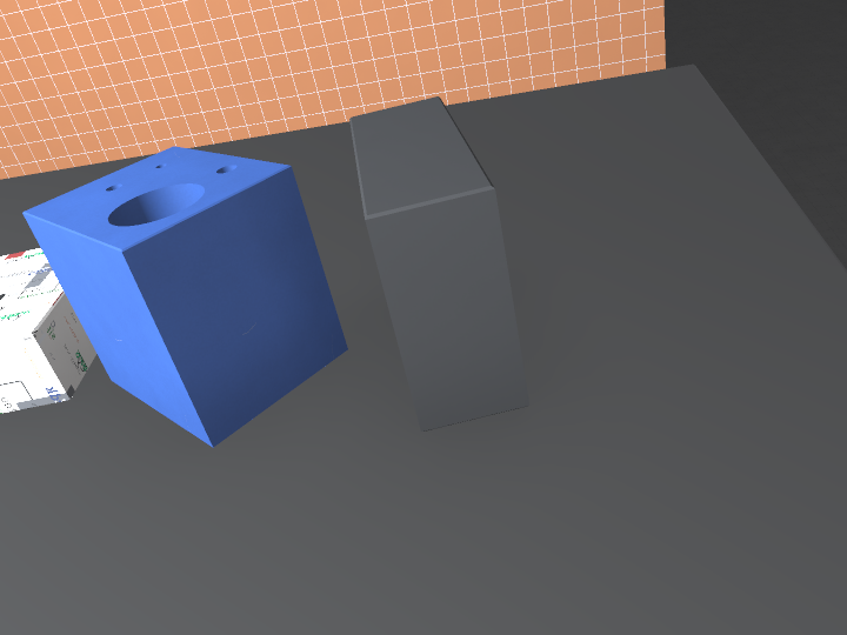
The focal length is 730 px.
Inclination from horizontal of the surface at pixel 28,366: 90°
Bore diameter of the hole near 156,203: 1.2 inches
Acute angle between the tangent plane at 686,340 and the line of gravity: 90°
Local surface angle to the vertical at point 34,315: 90°
